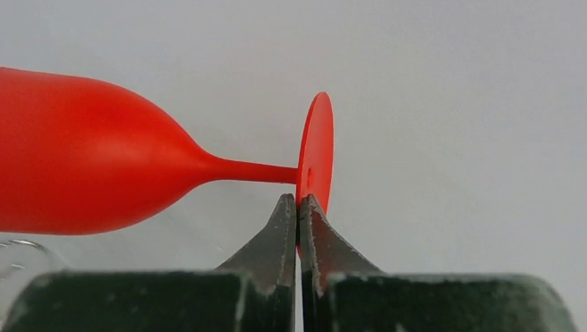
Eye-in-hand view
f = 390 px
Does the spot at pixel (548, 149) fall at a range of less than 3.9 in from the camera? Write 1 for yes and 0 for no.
0

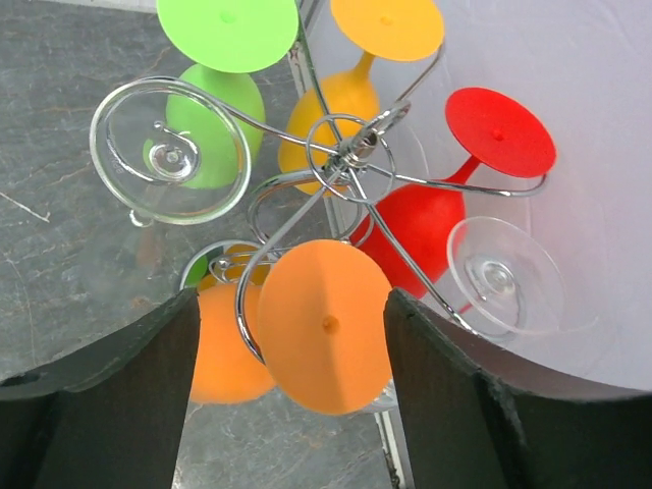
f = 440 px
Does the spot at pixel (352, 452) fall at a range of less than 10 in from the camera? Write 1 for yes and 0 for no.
0

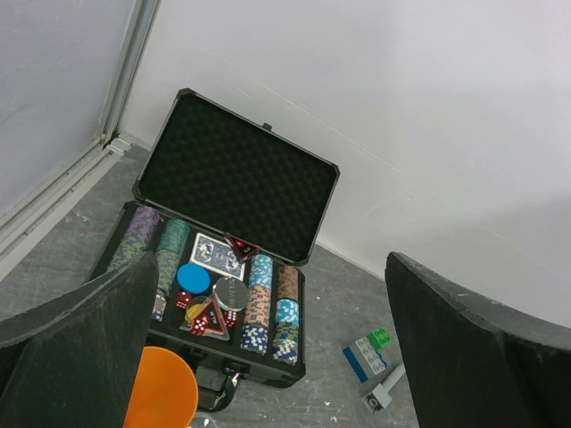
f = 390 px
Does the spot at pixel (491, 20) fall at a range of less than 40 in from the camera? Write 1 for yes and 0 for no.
1

